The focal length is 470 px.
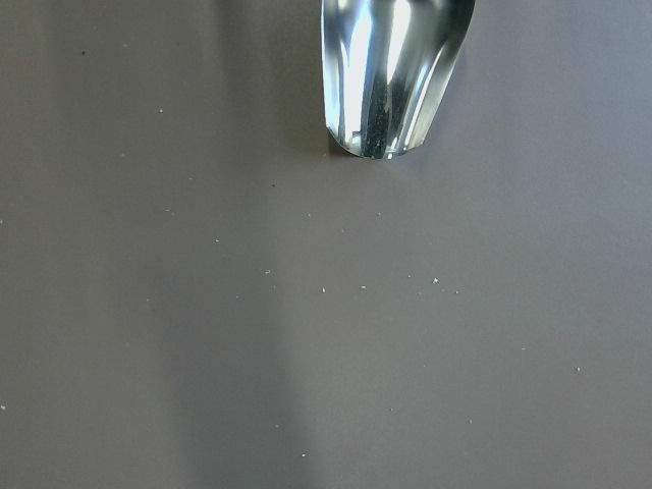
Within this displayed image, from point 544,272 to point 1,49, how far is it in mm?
434

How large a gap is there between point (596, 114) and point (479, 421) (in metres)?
0.243

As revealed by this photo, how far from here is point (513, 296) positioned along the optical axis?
0.349m

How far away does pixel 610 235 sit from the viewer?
13.64 inches

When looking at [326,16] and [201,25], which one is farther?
[201,25]

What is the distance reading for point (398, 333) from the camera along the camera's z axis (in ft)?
1.152

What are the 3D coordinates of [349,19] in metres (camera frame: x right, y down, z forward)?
(0.016, -0.151, 0.318)

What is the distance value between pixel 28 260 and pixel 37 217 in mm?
33

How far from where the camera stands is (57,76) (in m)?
0.345

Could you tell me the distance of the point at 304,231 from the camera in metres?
0.348

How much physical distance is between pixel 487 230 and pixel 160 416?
0.282 meters

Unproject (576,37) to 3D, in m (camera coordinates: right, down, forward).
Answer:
(0.182, -0.150, 0.341)

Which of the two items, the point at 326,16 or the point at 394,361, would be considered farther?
the point at 394,361

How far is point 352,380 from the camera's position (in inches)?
13.90

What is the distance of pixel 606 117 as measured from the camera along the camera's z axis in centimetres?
34.3

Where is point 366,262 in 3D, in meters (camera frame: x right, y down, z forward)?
(0.030, 0.015, 0.349)

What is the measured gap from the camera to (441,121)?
346 mm

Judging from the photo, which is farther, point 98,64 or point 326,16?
point 98,64

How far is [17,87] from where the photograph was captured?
345 millimetres

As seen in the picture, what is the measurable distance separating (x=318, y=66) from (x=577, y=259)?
23.8 centimetres

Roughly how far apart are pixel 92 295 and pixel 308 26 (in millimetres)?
255
